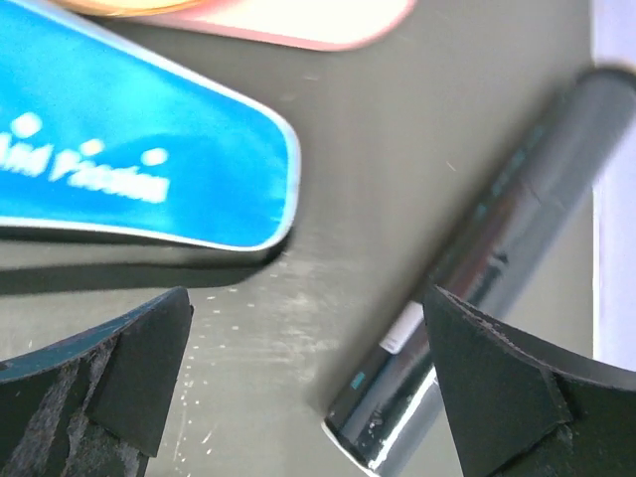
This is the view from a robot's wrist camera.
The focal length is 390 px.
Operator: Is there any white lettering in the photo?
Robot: Yes, there is.
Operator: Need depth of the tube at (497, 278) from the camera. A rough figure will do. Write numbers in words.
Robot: thirty-one centimetres
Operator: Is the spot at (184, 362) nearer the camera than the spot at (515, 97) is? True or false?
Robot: true
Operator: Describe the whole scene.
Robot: A close view looks down on a scuffed grey surface, with two dark gripper fingers reaching in from the bottom. A shiny black cylinder lies at an angle on the right, and a bright blue item with a pale edge is on the left. Part of a pink object shows at the top, and a pale lavender strip runs along the right edge.
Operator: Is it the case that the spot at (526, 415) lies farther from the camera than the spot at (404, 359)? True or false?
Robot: false
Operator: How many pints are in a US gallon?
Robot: Eight pints.
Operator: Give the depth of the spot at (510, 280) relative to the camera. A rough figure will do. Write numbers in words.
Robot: thirty-two centimetres
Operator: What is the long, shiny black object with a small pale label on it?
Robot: It is a black cylinder that looks like a tube.
